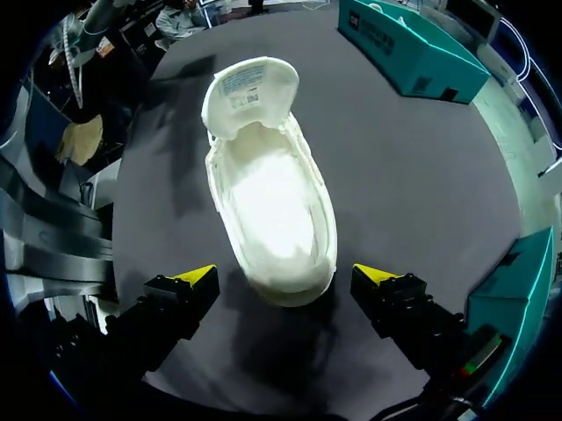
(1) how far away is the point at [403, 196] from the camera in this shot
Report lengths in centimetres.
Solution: Roughly 22.4cm from the viewpoint.
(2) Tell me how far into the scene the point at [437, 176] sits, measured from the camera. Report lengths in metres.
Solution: The point at [437, 176] sits about 0.227m away.
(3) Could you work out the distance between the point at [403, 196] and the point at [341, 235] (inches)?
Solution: About 4.3in.
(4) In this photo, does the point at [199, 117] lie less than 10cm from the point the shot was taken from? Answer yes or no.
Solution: no
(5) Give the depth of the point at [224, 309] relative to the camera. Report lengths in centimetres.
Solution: Depth: 20.1cm.
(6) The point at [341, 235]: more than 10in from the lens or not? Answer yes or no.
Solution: no
